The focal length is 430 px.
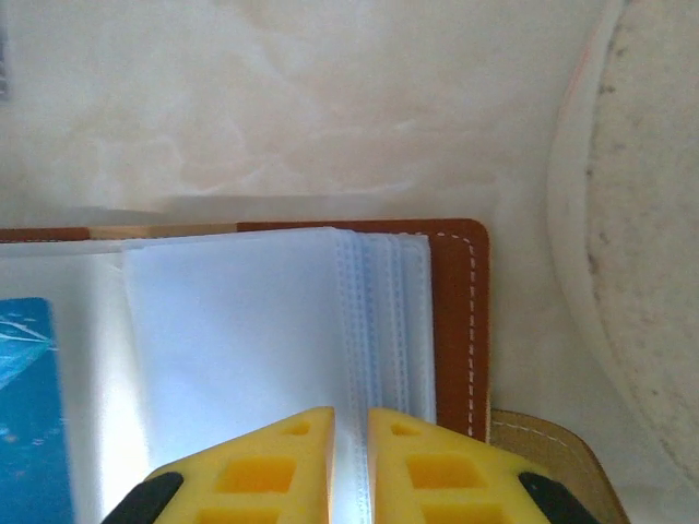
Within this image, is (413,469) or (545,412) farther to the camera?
(545,412)

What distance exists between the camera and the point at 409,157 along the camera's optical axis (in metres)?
0.092

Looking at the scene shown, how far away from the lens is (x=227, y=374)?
0.099m

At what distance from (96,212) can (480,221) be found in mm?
104

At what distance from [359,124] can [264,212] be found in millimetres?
31

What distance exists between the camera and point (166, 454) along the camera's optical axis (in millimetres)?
109

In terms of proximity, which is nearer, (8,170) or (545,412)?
(545,412)

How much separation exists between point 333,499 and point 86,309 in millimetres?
79

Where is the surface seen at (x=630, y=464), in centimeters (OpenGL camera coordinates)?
(5.7, -4.0, -8.6)

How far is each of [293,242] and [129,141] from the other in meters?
0.061

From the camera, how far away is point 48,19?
4.63 inches

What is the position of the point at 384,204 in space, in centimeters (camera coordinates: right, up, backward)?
(0.8, 1.4, -9.5)

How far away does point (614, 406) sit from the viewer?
0.280 ft

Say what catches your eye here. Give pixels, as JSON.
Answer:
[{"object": "blue credit card", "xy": [24, 404]}]

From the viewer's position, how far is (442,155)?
90 mm

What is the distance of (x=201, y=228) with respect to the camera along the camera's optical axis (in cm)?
10.9

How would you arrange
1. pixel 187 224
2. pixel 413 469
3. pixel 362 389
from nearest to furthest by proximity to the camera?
pixel 413 469 < pixel 362 389 < pixel 187 224

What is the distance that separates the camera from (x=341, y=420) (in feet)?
0.302
